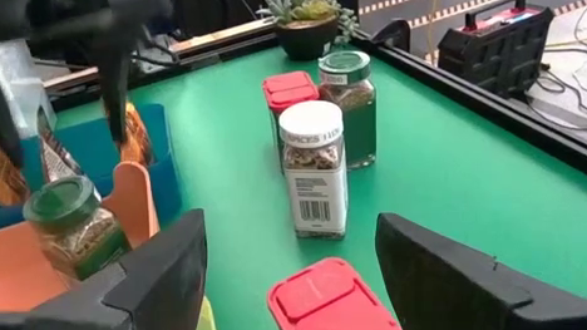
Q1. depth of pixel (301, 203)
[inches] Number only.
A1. 12.5

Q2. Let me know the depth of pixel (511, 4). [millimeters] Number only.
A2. 2275

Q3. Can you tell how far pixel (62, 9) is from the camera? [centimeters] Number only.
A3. 22.7

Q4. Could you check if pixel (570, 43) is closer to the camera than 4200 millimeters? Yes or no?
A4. Yes

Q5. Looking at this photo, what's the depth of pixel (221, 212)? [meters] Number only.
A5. 0.387

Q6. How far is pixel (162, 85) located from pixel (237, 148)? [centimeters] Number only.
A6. 26.6

